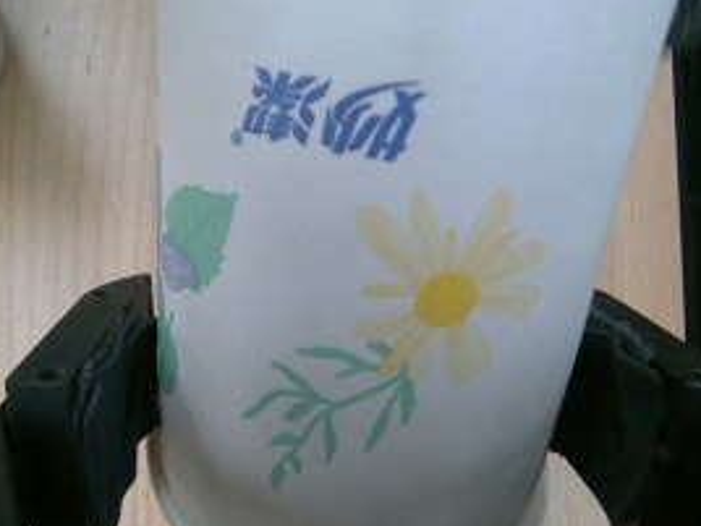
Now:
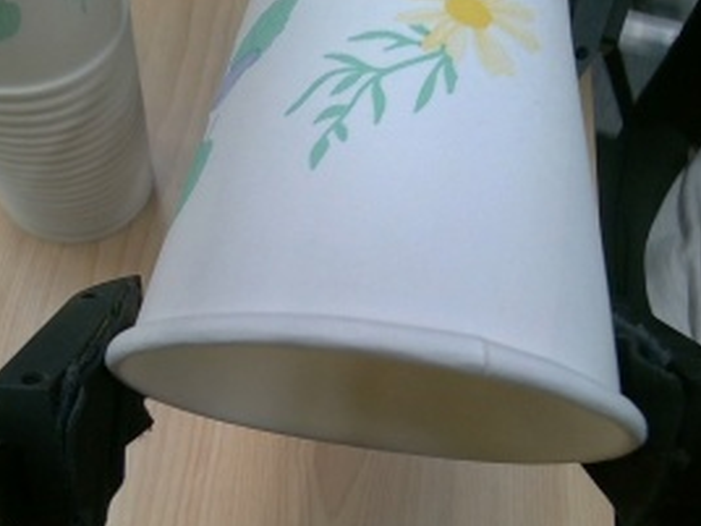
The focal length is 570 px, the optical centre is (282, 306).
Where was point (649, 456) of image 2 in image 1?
on the gripper
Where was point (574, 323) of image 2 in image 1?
moved
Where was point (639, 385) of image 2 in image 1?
on the gripper
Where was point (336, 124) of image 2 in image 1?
moved
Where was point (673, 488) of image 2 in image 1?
on the gripper
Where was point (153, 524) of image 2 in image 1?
hidden
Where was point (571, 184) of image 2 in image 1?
moved
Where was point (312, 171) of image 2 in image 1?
moved
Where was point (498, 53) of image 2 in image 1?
moved
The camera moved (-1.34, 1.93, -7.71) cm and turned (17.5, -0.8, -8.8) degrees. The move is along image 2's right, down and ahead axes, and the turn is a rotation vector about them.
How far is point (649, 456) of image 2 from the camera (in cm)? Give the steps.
In image 1: it moves with the camera, so can't triangulate
Depth ≈ 7.3 cm
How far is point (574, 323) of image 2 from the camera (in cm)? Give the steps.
In image 1: it moved, so can't triangulate
Depth ≈ 6.1 cm
